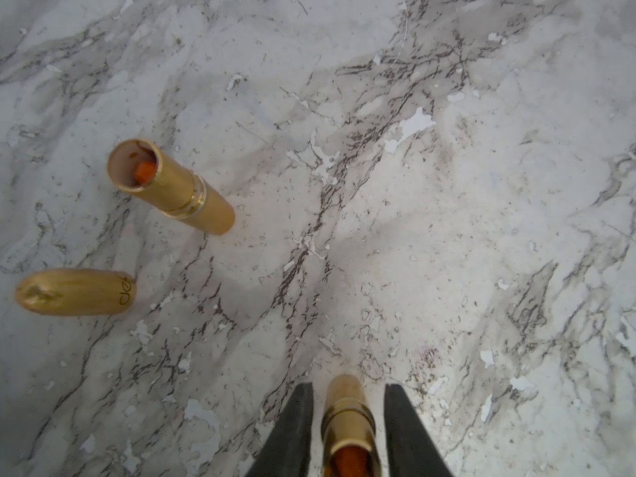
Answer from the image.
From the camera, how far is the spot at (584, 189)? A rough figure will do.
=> Roughly 13 cm
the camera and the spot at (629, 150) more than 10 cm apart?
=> Yes
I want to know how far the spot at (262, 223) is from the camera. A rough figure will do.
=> Roughly 14 cm
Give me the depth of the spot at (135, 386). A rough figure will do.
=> Roughly 13 cm
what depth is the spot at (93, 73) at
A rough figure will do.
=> Roughly 16 cm
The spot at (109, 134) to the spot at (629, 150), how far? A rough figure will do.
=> Roughly 29 cm
